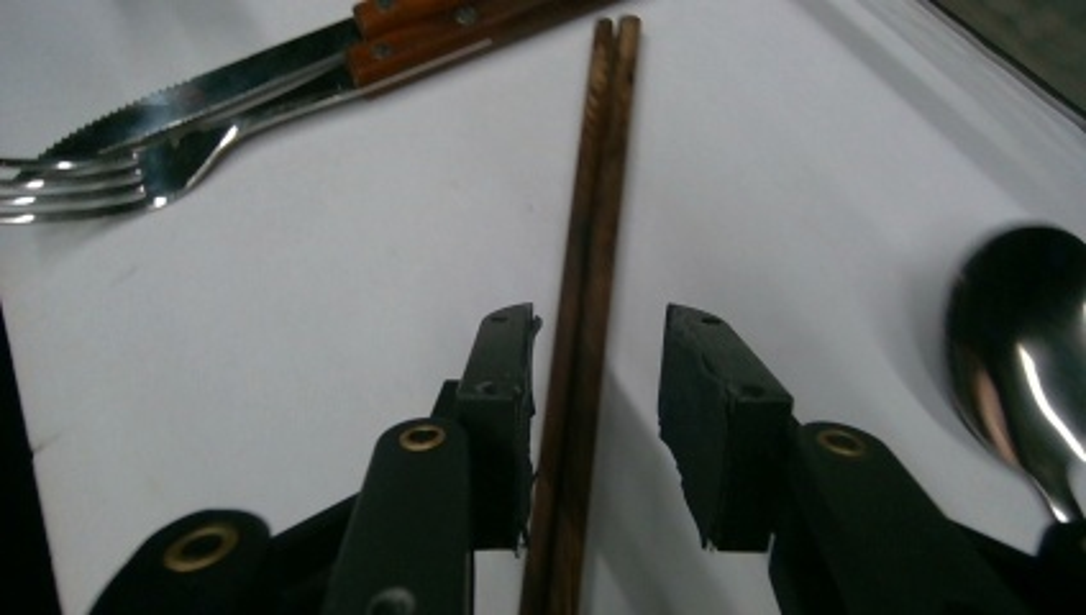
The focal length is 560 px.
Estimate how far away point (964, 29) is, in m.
0.16
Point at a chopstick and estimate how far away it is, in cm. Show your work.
Position in the image: (582, 334)
Opposite edges: (560, 313), (608, 319)
Size in the image = √((608 - 560)² + (319 - 313)²) = 48 px
Real size ≈ 1.1 cm
Distance from the camera = focal length · real size / size in the image = 560 · 1.1 / 48 = 12.8 cm
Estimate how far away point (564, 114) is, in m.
0.16
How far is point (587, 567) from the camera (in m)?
0.11
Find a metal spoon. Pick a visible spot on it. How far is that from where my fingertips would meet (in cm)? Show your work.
Where the fingertips would meet: pixel (586, 340), depth ≈ 11.2 cm
Metal spoon: pixel (1015, 313), depth ≈ 11.2 cm
Ahead = object depth - fingertip depth = 11.2 - 11.2 = 0.0 cm
Right of the fingertips ≈ 8.7 cm
Down from the fingertips ≈ -0.5 cm
Distance = √(ahead² + right² + down²) = √(0.0² + 8.7² + (-0.5)²) = 8.7 cm
